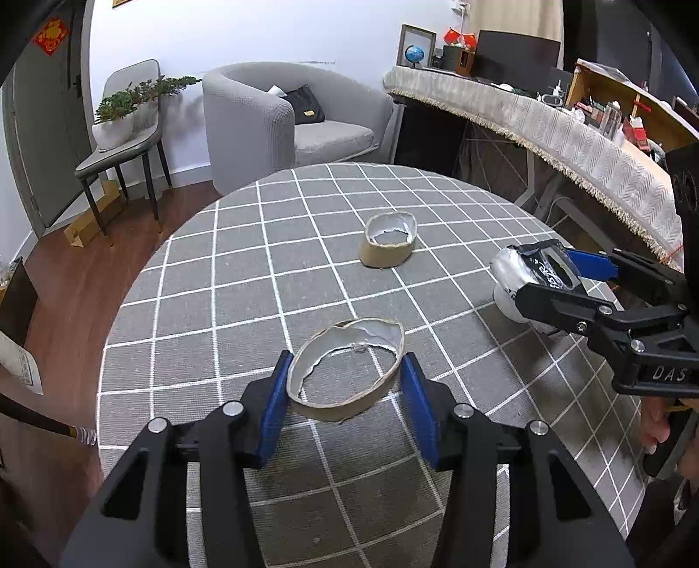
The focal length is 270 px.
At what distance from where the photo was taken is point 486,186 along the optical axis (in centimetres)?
135.8

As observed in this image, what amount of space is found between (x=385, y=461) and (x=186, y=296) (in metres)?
0.149

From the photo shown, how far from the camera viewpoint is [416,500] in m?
0.088

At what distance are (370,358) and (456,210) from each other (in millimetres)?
204

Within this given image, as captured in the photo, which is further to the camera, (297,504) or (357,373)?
(357,373)

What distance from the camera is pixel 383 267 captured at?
7.34 inches

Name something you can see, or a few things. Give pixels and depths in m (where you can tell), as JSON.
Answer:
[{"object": "grey armchair", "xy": [287, 117], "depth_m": 0.640}, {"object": "long covered counter", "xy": [546, 130], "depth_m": 0.575}, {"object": "white cup", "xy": [509, 301]}, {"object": "torn brown cardboard tape ring", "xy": [344, 380]}, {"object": "plant", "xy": [121, 126]}]

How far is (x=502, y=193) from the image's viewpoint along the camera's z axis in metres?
1.264

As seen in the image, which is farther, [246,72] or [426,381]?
[246,72]

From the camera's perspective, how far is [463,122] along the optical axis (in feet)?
4.334

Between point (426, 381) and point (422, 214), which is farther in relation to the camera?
point (422, 214)

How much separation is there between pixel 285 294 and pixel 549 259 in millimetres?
159

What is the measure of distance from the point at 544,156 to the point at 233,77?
1231 millimetres

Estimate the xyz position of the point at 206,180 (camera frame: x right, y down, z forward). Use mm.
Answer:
(-841, -614, 1347)

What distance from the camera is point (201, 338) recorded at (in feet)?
0.435

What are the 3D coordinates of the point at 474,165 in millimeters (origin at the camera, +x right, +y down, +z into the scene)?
(763, -728, 1407)

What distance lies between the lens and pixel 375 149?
1123 millimetres

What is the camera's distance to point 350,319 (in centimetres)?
14.9
